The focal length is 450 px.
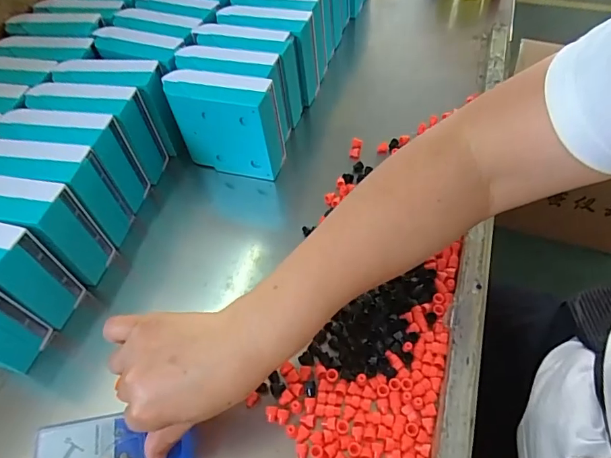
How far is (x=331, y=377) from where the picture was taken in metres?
0.365

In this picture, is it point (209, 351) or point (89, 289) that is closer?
point (209, 351)

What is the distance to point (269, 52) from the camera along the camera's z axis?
48.3 cm

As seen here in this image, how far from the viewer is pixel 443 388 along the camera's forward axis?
354mm

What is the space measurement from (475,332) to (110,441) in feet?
0.961

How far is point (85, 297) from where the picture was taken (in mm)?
449

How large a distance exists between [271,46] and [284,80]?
0.038 m

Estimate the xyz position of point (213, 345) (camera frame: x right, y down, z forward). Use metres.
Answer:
(-0.060, 0.077, 0.295)

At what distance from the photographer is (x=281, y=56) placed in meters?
0.483

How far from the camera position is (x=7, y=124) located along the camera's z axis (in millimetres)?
450

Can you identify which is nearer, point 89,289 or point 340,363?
point 340,363

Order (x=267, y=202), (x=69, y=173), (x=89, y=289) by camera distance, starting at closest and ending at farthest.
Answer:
(x=69, y=173), (x=89, y=289), (x=267, y=202)

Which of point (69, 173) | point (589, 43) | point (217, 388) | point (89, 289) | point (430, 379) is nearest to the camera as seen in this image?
point (589, 43)

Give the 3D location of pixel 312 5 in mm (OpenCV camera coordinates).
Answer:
(9, -260, 526)

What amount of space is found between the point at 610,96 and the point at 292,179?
39.4 cm

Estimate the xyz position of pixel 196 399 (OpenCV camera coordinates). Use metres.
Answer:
(-0.068, 0.108, 0.284)

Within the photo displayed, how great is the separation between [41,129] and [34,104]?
1.71 inches

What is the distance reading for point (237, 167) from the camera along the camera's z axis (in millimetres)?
513

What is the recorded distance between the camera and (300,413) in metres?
0.354

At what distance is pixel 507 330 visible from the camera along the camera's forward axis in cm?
44.5

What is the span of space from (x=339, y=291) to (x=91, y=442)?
0.208m

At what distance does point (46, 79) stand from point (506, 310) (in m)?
0.552

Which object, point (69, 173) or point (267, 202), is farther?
point (267, 202)
